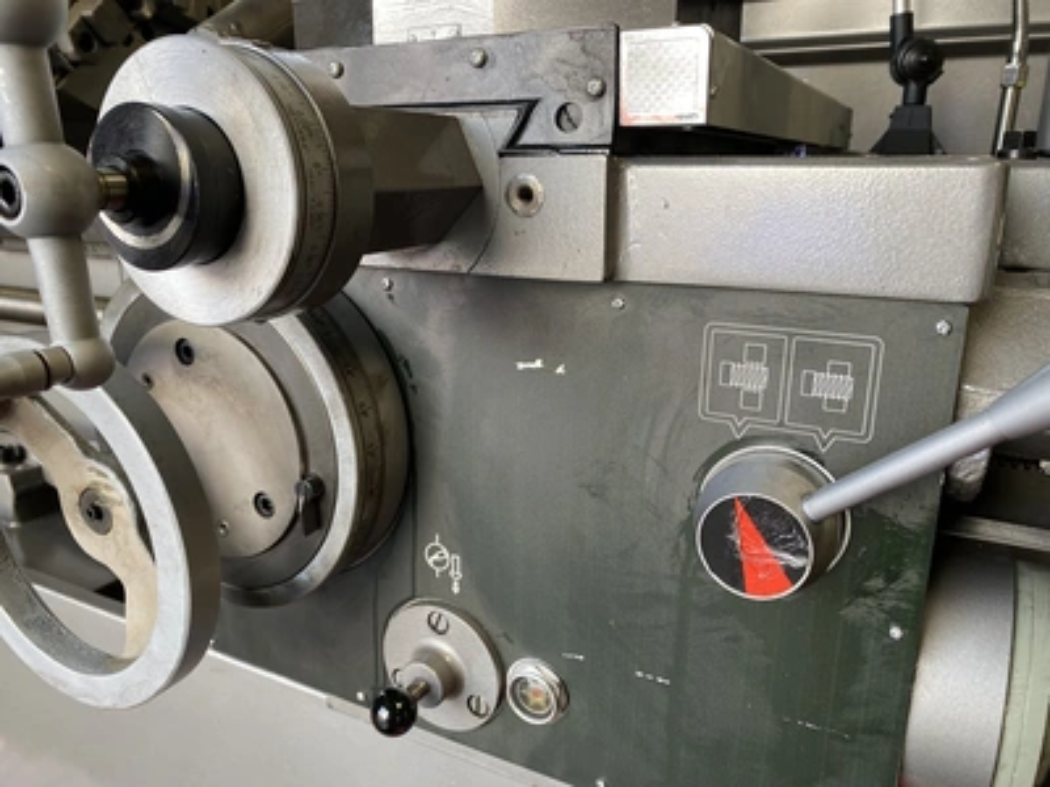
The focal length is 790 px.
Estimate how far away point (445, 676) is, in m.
0.401
